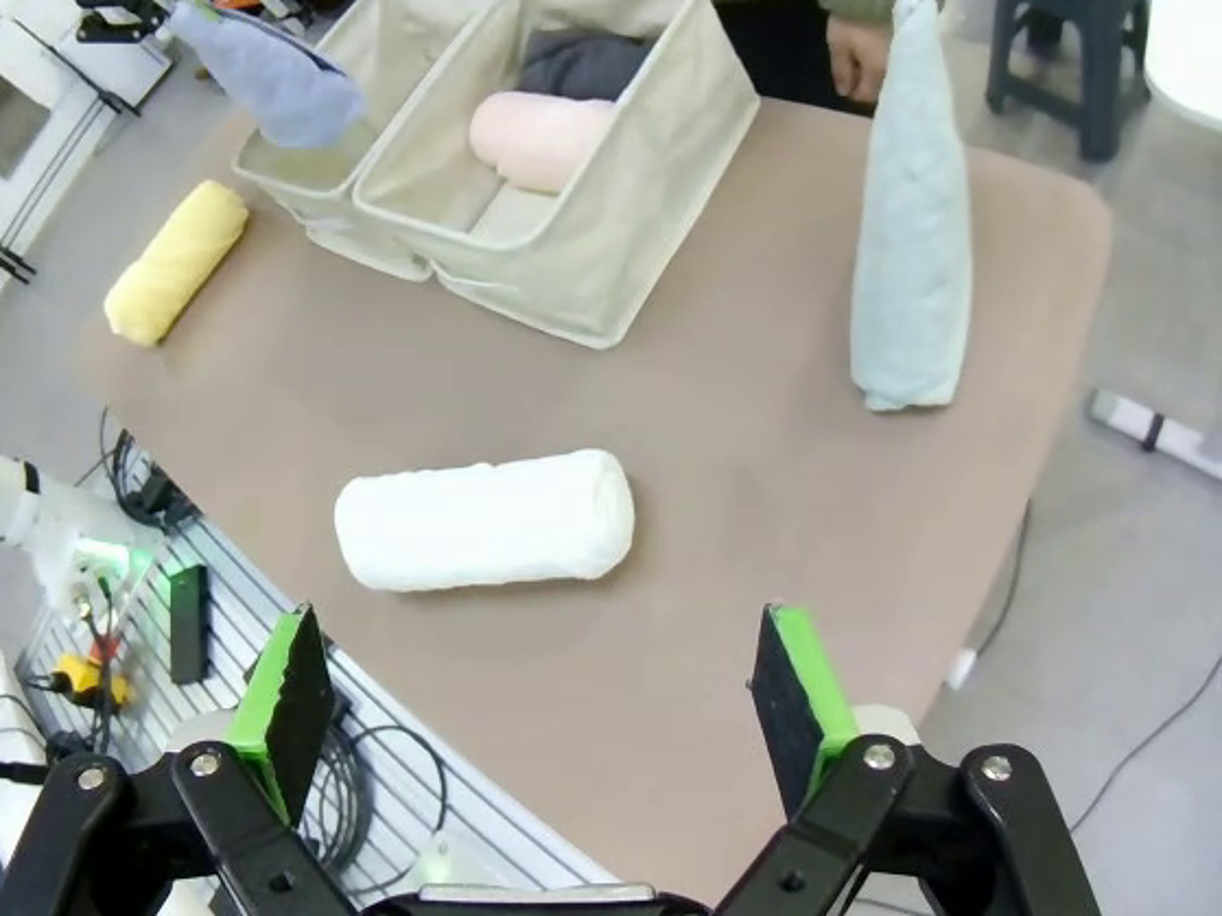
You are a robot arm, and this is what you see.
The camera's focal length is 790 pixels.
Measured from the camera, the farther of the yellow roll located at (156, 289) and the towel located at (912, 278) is the yellow roll.
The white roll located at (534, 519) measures 8 cm across.
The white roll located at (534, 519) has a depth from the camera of 51 cm.
